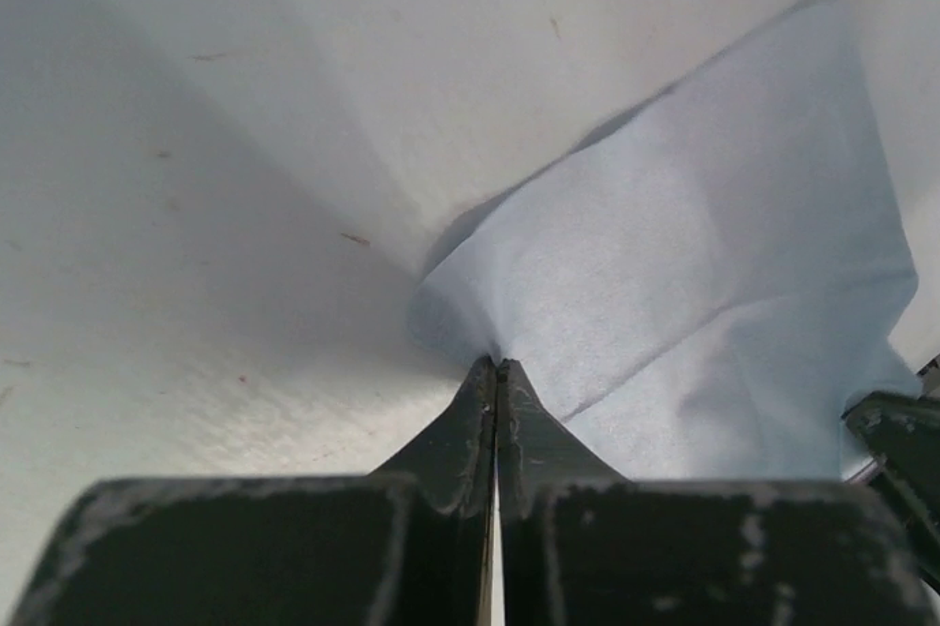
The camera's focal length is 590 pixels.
- Advance the TCP 1.3 centimeters along its approach direction: would it remain short of the cloth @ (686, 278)? Answer yes or no.
- yes
- To grab the cloth, do I steer left or right?
- right
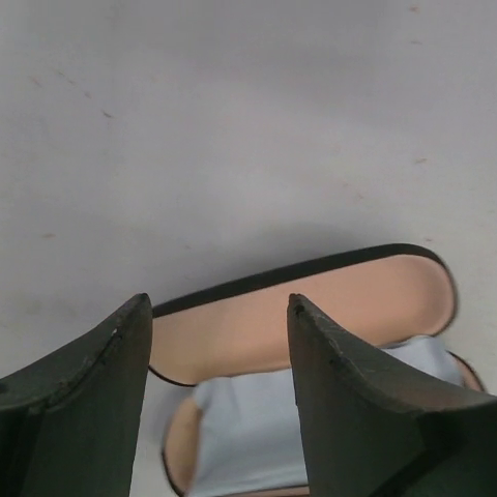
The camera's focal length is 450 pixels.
- To grab the blue-grey cloth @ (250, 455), do I steer left or right?
- right
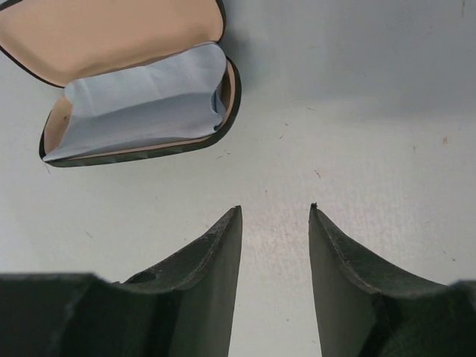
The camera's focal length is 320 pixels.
- To grab the case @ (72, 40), do I steer left or right?
- left
